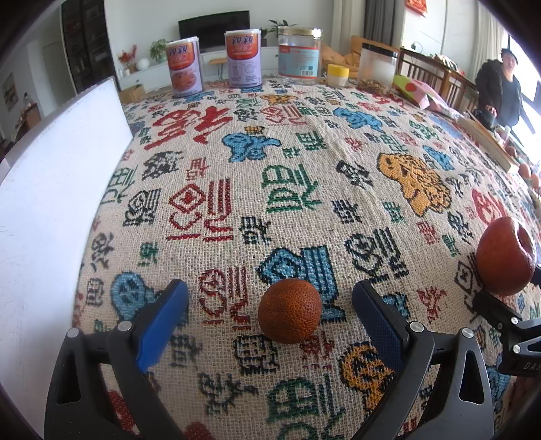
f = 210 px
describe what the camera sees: A small round brown object sits between two dark gripper fingers on a patterned cloth, with cans and jars behind it, a large white object on the left and a person in the background on the right.
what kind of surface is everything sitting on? A table with a colorful patterned cloth
what's the gap in depth from the point at (289,310) to the spot at (387,188) Roughly 3.2 inches.
the depth at the tabletop at (304,162)? Roughly 7.2 inches.
